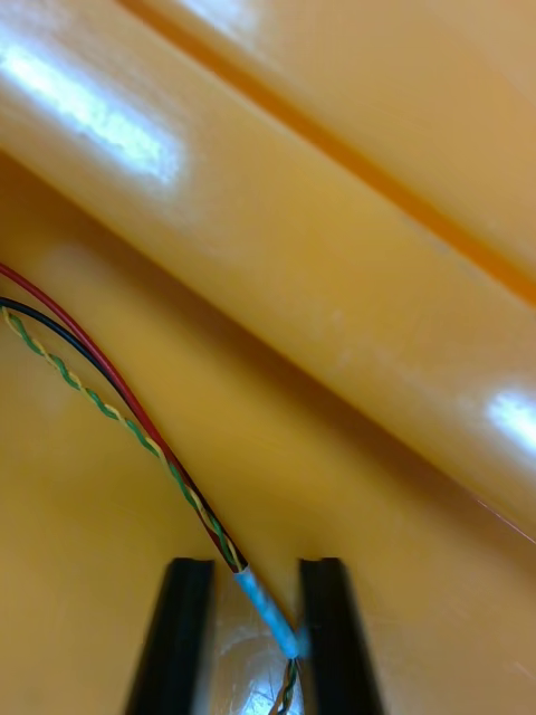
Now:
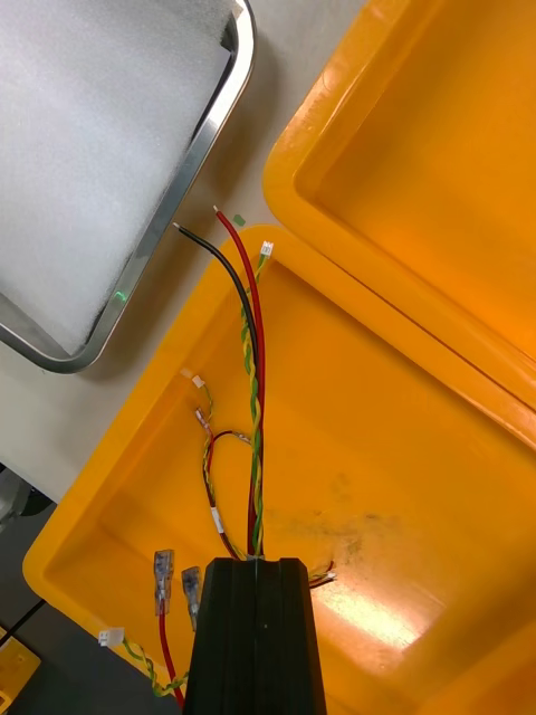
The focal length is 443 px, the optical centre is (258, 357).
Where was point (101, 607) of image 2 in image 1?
out of view
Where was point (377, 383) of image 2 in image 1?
[260, 492]
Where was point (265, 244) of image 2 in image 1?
out of view
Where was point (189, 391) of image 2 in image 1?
out of view
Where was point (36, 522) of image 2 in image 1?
out of view
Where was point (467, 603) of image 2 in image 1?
out of view
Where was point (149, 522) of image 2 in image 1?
out of view
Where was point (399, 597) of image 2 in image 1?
out of view
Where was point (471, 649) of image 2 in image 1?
out of view
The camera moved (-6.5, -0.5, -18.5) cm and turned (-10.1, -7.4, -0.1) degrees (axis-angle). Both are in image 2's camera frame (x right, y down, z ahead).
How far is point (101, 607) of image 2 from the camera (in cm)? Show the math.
Same point in image 1: out of view, so can't triangulate
Depth ≈ 31.4 cm
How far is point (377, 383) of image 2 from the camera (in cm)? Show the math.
Same point in image 1: (260, 492)
Lens distortion: small
Corrected for the turn = (260, 492) rotated by (10.1, 7.4, 0.1) degrees = (316, 411)
Disparity in x = 316 - 377 = -61 px
Pixels from centre = 316 - 258 = 58 px
Depth = (focal length × move right - pixels from centre × move ahead) / disparity = (443 × (-6.5) - 58 × (-18.5)) / (-61) = (-2879.5 - (-1073)) / (-61) = -1806.5 / (-61) = 29.6 cm
